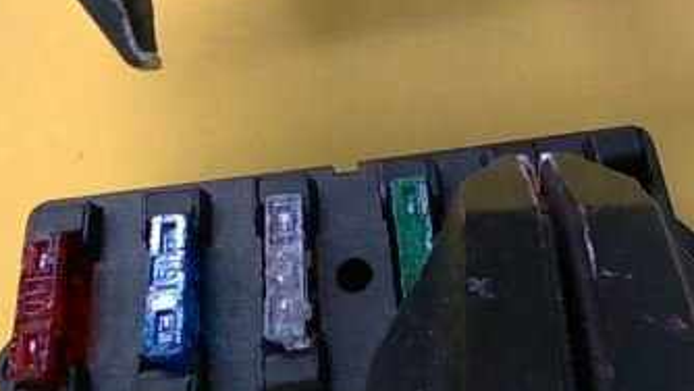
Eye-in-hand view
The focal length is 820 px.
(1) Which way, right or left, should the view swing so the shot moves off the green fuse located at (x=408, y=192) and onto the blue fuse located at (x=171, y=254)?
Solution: left
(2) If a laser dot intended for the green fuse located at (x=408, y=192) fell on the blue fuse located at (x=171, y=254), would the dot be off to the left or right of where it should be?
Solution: left
